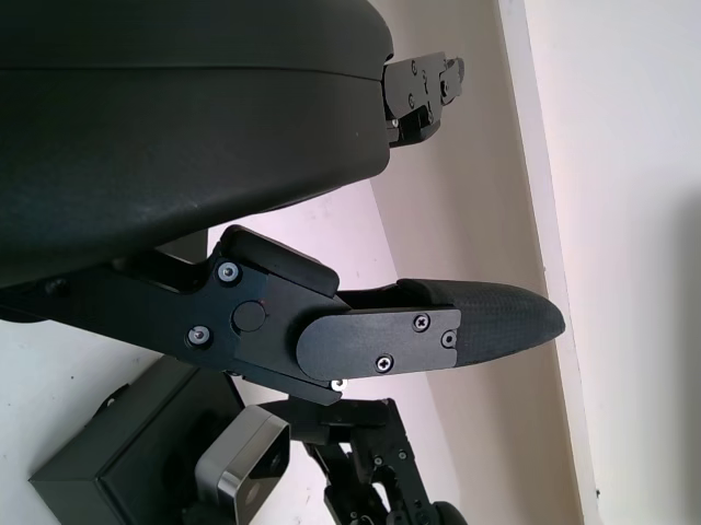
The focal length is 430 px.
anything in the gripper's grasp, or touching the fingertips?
No, nothing is visible in its grasp or against the fingertips.
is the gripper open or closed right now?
It looks open, with the black fingers spread apart.
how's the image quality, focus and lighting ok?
It's bright and fairly sharp, though the dark parts lose some detail.
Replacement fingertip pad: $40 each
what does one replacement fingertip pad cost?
$40
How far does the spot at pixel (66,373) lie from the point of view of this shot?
Roughly 19.6 cm.
